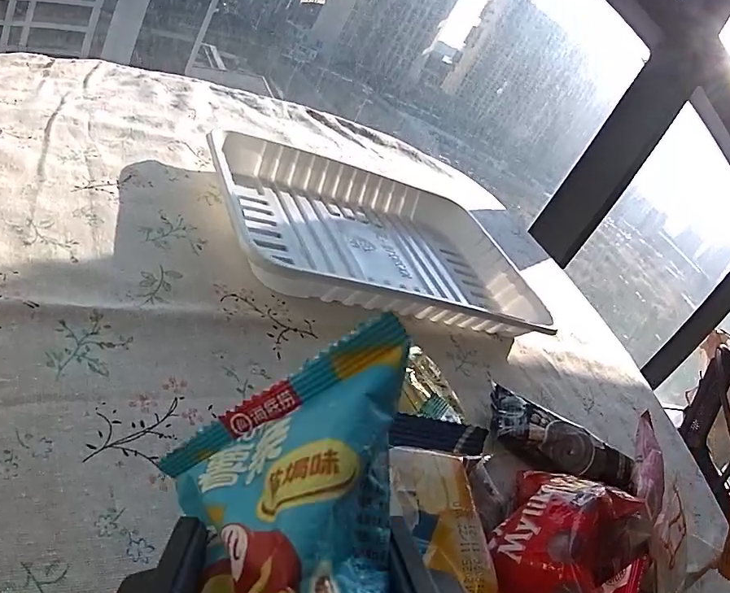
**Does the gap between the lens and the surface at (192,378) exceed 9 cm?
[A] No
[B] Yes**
[B]

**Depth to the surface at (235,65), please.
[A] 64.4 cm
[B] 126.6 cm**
[A]

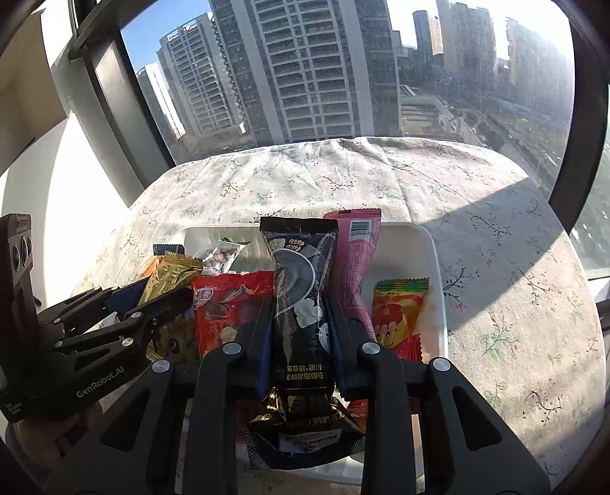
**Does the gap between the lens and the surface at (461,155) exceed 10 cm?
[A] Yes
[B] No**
[A]

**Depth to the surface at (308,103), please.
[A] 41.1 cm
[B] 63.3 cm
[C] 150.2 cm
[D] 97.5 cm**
[A]

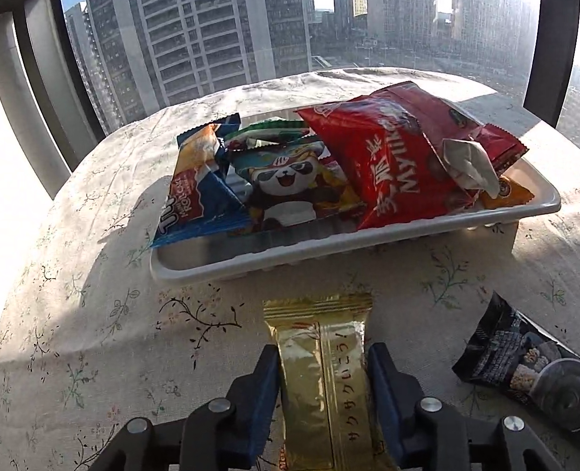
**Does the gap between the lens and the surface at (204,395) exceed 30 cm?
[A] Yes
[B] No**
[B]

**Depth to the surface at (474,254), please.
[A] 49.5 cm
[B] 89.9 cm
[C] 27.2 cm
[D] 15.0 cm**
[D]

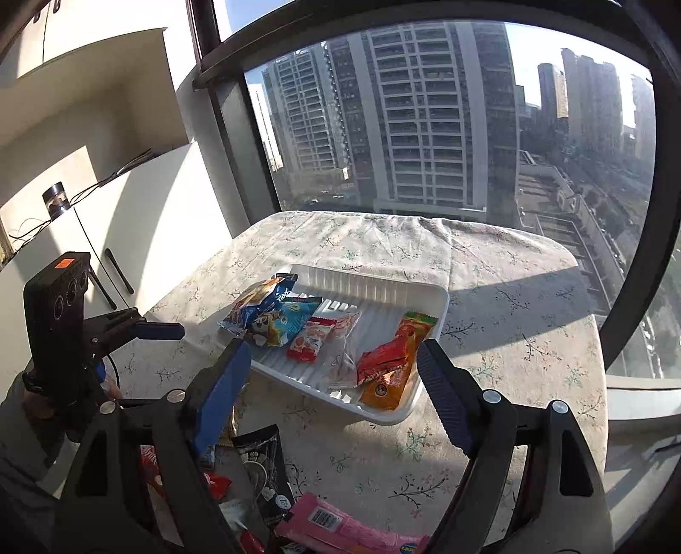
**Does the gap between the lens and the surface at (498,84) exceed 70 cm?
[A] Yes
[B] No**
[B]

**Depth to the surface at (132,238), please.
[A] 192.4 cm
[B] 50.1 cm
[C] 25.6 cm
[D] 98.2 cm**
[B]

